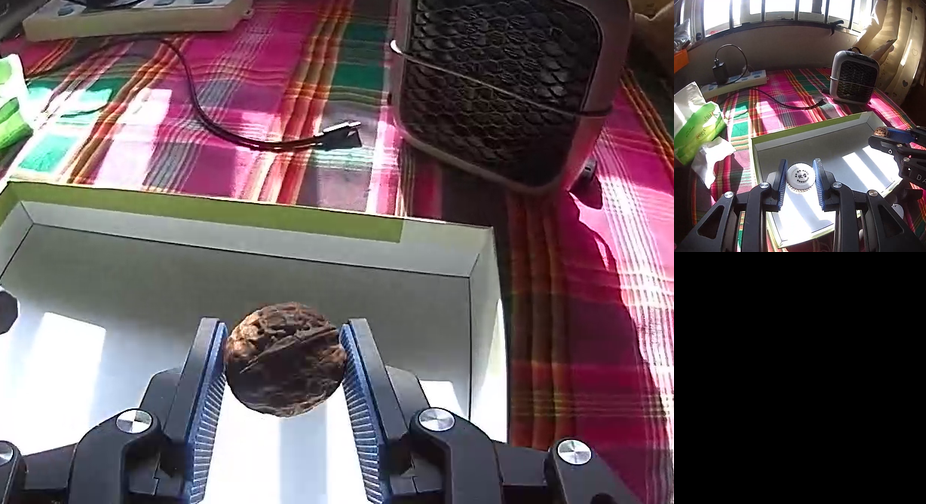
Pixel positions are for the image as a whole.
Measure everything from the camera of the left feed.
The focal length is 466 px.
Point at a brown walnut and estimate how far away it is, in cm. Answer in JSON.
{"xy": [286, 359], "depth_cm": 10.3}
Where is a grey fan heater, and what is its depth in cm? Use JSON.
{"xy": [505, 51], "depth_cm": 18.5}
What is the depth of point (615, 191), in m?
0.234
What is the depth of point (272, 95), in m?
0.315
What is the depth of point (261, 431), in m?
0.162
